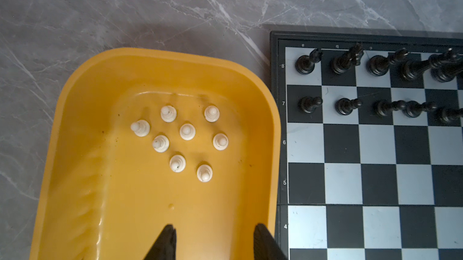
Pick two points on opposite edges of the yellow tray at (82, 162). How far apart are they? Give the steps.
Physical size ≈ 16.3 cm
Edges: (44, 172), (276, 200)
Apparent size = √((276 − 44)² + (200 − 172)²) = 234 px
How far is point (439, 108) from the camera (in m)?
0.20
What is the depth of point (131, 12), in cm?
22.4
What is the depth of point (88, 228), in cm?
18.8
